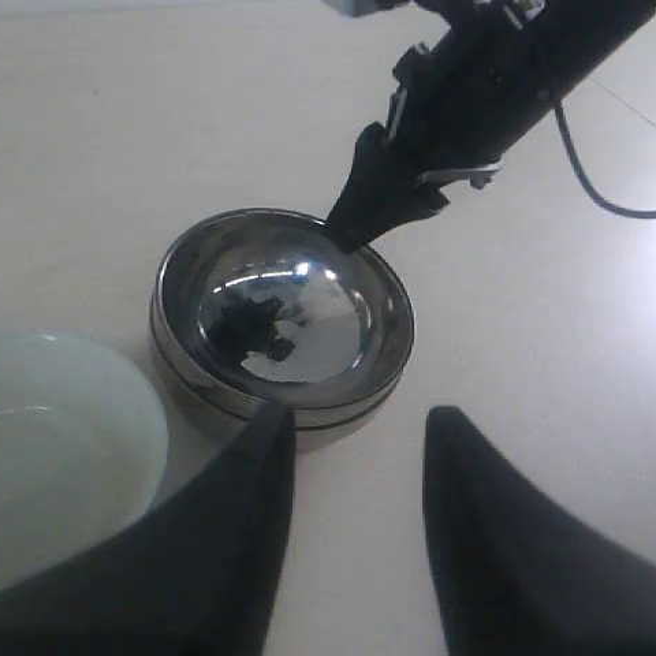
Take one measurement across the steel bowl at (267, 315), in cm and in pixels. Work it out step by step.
Physical size ≈ 13.5 cm
Edge pixels: (152, 303), (410, 351)
Size in pixels = sqrt((410 - 152)^2 + (351 - 303)^2) = 262 px
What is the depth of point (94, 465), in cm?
34.4
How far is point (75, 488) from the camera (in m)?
0.334
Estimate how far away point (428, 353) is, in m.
0.469
